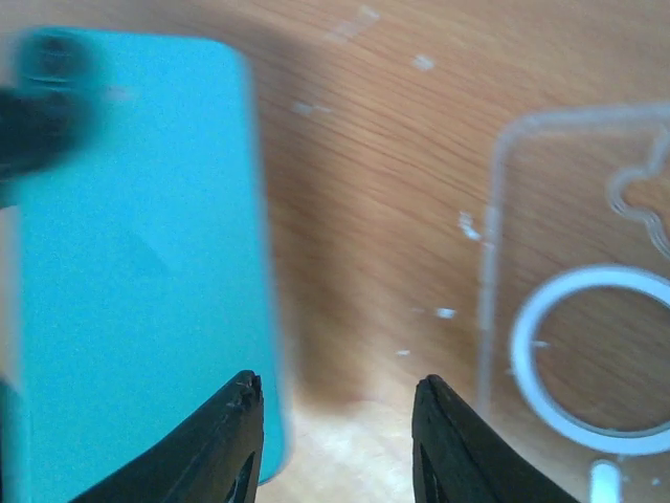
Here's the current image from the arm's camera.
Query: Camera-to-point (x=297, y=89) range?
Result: 18.3 centimetres
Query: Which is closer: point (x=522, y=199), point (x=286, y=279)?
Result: Point (x=522, y=199)
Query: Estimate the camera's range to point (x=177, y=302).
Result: 12.4 centimetres
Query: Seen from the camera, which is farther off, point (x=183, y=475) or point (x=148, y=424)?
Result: Point (x=148, y=424)
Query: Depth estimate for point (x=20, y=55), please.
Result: 12.2 centimetres
